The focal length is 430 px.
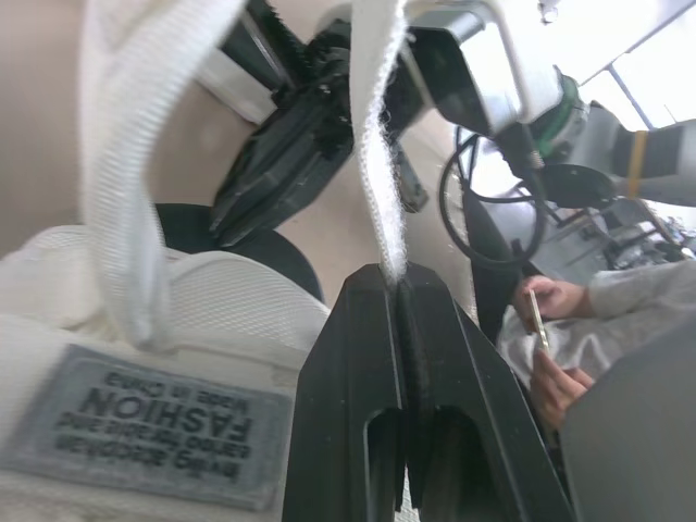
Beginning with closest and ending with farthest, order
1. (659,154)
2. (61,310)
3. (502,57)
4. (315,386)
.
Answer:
(315,386) < (61,310) < (502,57) < (659,154)

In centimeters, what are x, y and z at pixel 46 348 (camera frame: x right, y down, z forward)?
(-5.5, 1.6, 7.7)

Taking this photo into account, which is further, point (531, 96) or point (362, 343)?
point (531, 96)

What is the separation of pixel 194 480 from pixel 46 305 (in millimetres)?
47

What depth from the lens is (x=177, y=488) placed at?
71 millimetres

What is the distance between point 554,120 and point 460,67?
180 millimetres

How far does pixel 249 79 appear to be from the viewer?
23.8 centimetres

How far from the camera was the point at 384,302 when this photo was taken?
72 mm

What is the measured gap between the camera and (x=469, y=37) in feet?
0.434

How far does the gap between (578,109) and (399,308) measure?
28.4 cm

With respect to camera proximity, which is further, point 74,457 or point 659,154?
point 659,154

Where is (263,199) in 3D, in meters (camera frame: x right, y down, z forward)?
(-0.032, -0.023, 0.158)

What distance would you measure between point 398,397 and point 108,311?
0.063 m

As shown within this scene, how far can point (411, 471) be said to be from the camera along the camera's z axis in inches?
2.45

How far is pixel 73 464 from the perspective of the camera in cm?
6.7

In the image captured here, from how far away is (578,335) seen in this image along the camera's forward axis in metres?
0.874

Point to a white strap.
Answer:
(375,152)

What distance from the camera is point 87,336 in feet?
0.276
